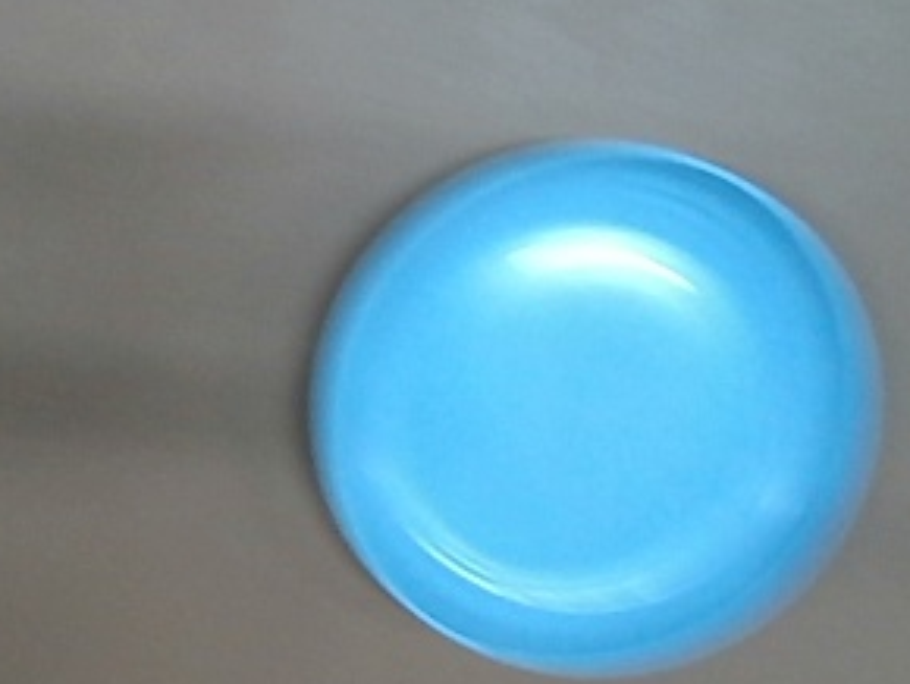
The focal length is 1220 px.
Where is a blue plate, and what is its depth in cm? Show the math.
Position in the image: (594, 371)
Edges: (474, 648), (714, 168)
Span in the image = √((714 − 474)² + (648 − 168)²) = 537 px
Physical span ≈ 19.6 cm
Distance = focal length × physical span ÷ span in the image = 1220 × 19.6 ÷ 537 = 44.5 cm
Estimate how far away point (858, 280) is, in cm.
44.5
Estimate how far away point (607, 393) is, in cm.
45.2
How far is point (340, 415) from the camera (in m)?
0.438
